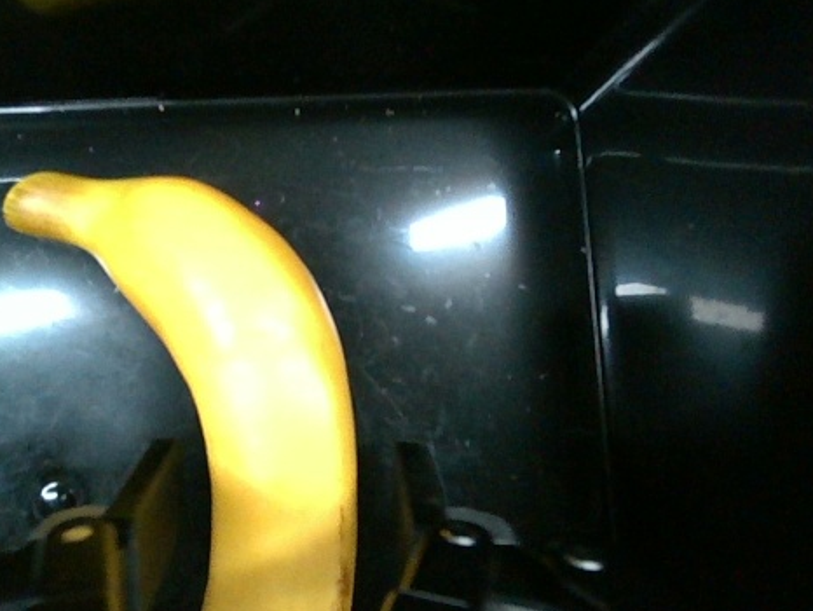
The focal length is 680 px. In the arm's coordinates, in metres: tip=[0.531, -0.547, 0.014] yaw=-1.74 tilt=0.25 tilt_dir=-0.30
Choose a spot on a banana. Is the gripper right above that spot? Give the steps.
Banana: at (257, 365)
Where the gripper would land: (285, 505)
Offset right in the picture: about -0.005 m
Offset up in the picture: about 0.034 m
Picture right, in the arm's axes = (cos(yaw), sin(yaw)) = (cos(-1.74), sin(-1.74)) = (-0.168, -0.986)
Picture up, in the arm's axes = (-sin(yaw), cos(yaw)) = (0.986, -0.168)
Move = offset right * picture right + offset up * picture up = -0.005 * (-0.168, -0.986) + 0.034 * (0.986, -0.168) = (0.034, -0.001) m
Goal = tip + move = (0.531, -0.547) + (0.034, -0.001) = (0.565, -0.548) m
Distance to move = sqrt(0.034^2 + (-0.001)^2) = 0.034 m
Lined up (within 0.02 m)? 0.034 >= 0.02, so no
